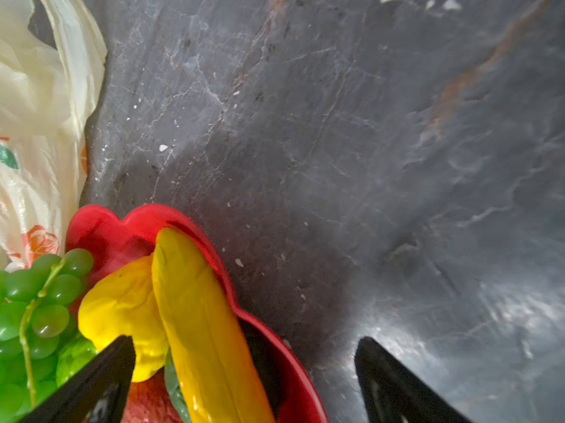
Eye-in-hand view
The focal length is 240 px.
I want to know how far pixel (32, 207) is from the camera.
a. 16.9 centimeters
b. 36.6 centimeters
a

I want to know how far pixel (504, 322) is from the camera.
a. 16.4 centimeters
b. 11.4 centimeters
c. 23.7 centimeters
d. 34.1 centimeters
b

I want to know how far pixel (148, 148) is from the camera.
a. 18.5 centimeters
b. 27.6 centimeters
a

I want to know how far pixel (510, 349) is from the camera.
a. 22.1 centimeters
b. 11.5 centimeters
b

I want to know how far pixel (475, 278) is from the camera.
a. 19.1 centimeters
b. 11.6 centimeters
b

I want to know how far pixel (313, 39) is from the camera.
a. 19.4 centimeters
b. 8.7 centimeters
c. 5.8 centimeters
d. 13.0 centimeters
d

